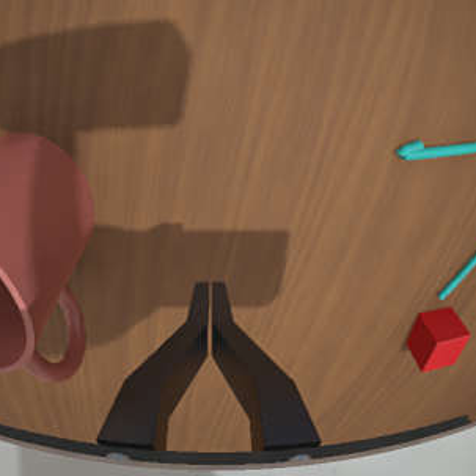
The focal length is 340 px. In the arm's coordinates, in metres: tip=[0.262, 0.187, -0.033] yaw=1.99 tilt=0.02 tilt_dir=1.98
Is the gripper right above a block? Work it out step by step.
Block: pixel (437, 338)
Where the gripper would land: (208, 213)
Gap right in the picture: about 0.157 m
Gap up in the picture: about -0.079 m
Picture right, in the arm's axes = (cos(yaw), sin(yaw)) = (cos(1.99), sin(1.99)) = (-0.407, 0.913)
Picture up, in the arm's axes = (-sin(yaw), cos(yaw)) = (-0.913, -0.407)
Move = gap right * picture right + gap up * picture up = 0.157 * (-0.407, 0.913) + (-0.079) * (-0.913, -0.407) = (0.008, 0.175) m
Goal = tip + move = (0.262, 0.187) + (0.008, 0.175) = (0.270, 0.362) m
Length of the move = sqrt(0.008^2 + 0.175^2) = 0.175 m
Lined up (within 0.02 m)? 0.175 >= 0.02, so no
